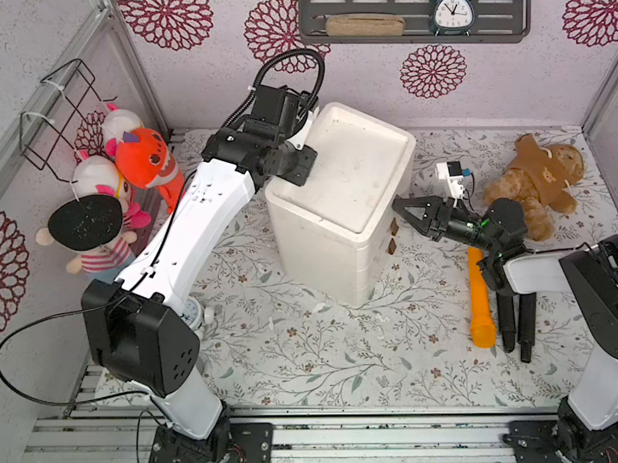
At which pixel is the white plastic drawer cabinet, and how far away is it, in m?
(335, 232), 0.737 m
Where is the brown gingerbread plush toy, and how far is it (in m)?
(538, 179), 1.024 m
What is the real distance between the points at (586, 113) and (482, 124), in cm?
28.4
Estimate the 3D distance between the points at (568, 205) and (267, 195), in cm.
71.5
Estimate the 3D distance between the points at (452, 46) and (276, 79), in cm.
45.5
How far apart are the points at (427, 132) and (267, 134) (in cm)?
71.0
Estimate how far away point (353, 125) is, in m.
0.910
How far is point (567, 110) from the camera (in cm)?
124.8
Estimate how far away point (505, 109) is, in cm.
125.7
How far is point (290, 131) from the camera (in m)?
0.647
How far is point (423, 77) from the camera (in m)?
1.168
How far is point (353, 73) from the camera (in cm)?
115.1
